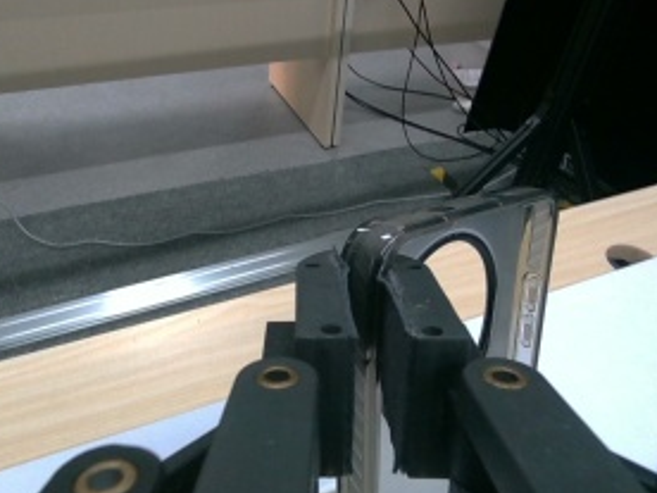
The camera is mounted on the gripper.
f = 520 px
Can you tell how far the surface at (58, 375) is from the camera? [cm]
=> 34.8 cm
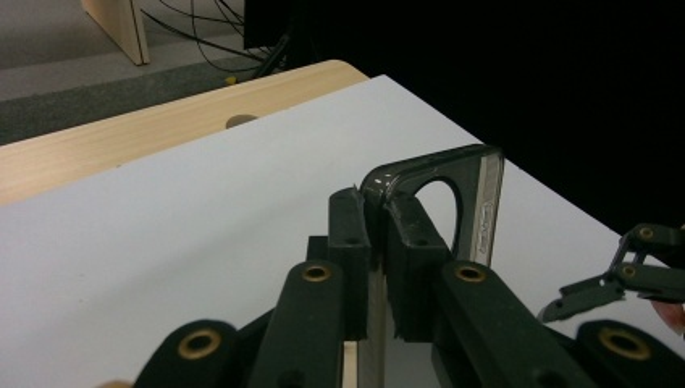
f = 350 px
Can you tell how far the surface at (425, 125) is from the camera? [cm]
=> 48.3 cm
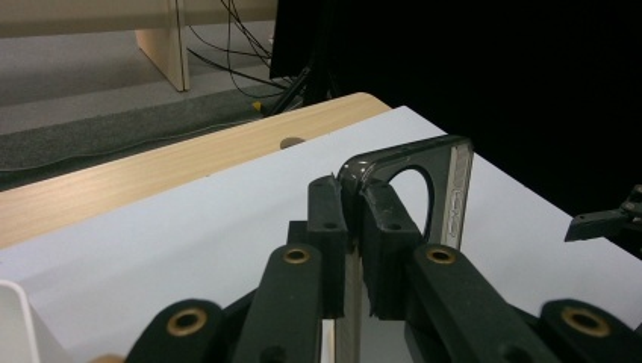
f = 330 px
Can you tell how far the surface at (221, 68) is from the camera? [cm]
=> 194.5 cm
